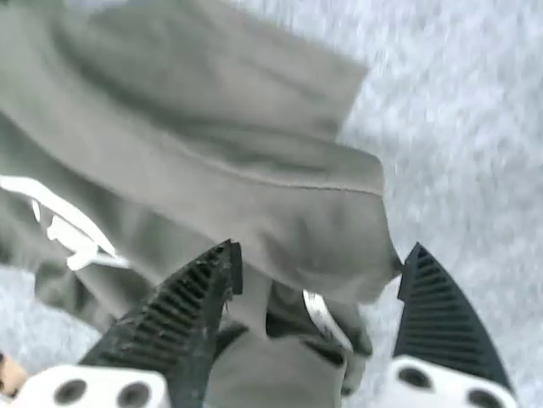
### Need depth of the spot at (534, 197) from the camera.
around 7.4 inches

### Work out how far the spot at (229, 262) is from the camera's viewpoint.
around 4.8 inches

### What's the extra depth of the spot at (293, 321) beyond the spot at (480, 388)?
around 5.4 inches

